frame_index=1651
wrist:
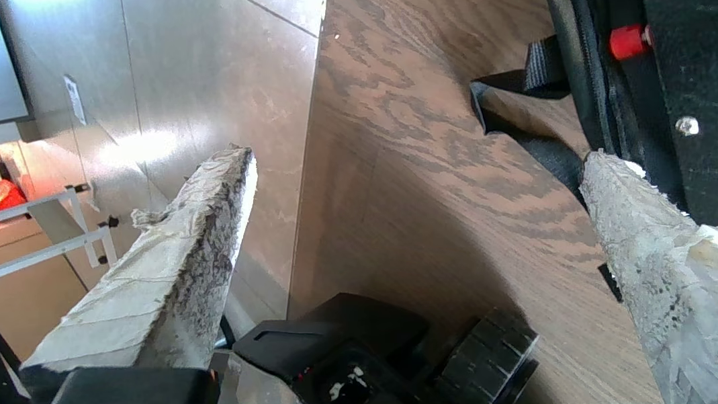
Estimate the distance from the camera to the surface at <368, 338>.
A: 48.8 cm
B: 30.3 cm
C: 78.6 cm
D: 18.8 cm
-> A: 48.8 cm
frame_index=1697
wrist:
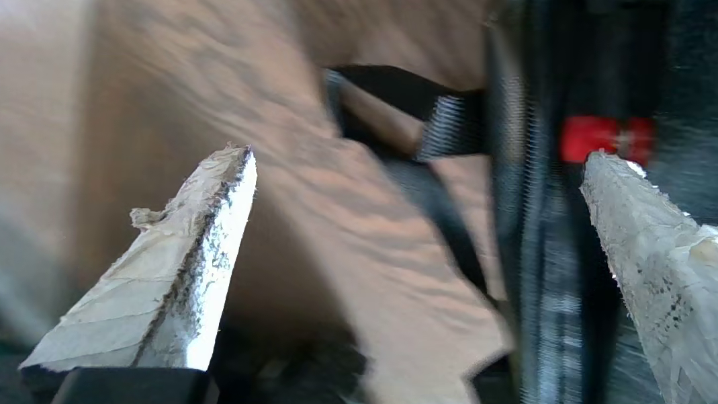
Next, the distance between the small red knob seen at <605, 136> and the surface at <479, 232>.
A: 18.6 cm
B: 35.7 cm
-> A: 18.6 cm
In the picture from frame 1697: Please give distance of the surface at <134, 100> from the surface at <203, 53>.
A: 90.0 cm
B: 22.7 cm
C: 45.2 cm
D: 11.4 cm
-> D: 11.4 cm
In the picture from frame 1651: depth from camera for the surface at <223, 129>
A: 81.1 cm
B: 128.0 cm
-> A: 81.1 cm
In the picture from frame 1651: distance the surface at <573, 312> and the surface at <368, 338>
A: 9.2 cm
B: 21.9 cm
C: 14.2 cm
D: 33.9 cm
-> B: 21.9 cm
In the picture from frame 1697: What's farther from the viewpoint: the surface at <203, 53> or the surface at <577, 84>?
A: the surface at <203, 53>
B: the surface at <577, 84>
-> A: the surface at <203, 53>
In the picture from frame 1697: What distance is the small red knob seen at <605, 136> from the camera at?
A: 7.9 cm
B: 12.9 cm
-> B: 12.9 cm
